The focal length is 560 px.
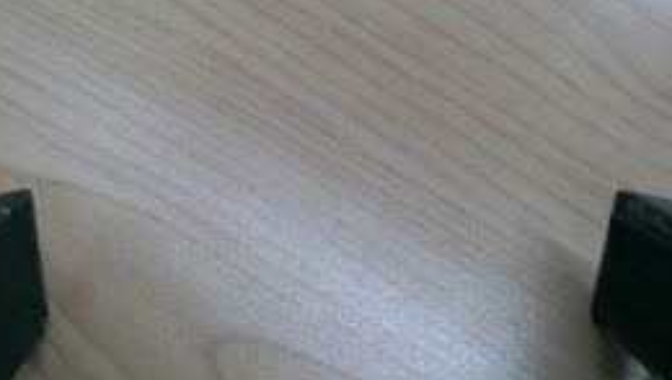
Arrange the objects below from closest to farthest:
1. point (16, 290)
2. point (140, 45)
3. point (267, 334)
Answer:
1. point (16, 290)
2. point (267, 334)
3. point (140, 45)

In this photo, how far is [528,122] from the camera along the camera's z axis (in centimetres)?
11.8

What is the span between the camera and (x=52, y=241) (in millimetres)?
97

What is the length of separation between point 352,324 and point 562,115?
0.062 m

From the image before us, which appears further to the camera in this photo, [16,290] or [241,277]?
[241,277]

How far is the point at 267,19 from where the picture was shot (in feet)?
0.404

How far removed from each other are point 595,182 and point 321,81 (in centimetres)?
5.6

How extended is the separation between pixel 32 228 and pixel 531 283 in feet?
0.271

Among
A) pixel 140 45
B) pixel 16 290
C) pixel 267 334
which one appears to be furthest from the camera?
pixel 140 45

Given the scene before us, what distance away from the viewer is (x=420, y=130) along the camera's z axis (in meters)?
0.115

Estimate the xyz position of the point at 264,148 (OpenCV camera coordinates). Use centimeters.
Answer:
(-1.4, -0.8, 10.9)

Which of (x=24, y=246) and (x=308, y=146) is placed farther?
(x=308, y=146)

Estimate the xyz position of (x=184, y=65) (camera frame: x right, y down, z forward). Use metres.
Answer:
(-0.032, -0.026, 0.116)

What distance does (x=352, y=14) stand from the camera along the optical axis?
0.414 feet

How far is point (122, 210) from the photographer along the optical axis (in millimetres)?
101

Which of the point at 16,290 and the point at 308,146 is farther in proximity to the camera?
the point at 308,146

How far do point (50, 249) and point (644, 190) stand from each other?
0.112m

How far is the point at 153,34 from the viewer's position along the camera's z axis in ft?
0.389

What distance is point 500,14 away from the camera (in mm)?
130

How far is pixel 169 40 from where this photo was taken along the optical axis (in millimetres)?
118

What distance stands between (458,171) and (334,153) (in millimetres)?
24

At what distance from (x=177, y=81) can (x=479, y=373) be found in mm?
79

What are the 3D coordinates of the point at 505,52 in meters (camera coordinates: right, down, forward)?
(0.036, -0.030, 0.125)
